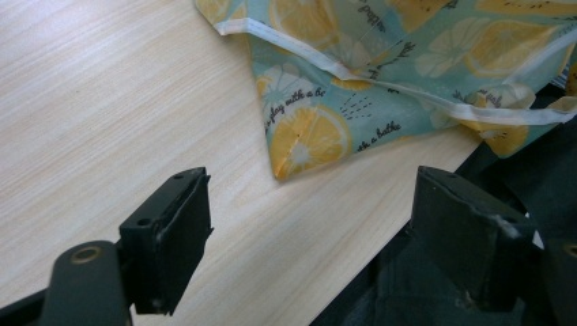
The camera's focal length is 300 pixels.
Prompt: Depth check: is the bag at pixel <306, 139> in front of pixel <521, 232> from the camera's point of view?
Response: No

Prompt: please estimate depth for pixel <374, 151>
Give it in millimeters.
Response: 176 millimeters

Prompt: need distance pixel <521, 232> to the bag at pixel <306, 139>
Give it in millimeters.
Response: 107 millimeters

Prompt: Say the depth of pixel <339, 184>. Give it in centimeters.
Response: 16.7 centimeters

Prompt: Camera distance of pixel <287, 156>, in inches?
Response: 6.2 inches

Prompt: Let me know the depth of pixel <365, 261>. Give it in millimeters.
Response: 153 millimeters

